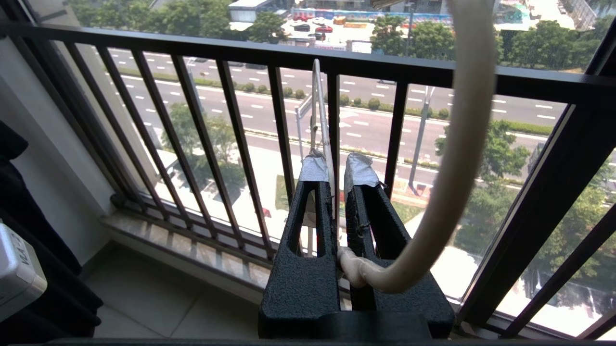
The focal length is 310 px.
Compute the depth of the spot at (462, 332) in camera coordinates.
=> roughly 0.937 metres
